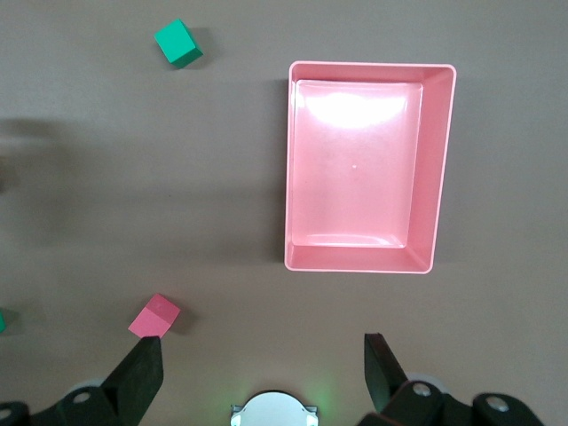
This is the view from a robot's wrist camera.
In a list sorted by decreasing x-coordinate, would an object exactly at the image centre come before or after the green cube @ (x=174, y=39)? before
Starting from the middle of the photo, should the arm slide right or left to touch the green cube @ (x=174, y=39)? left
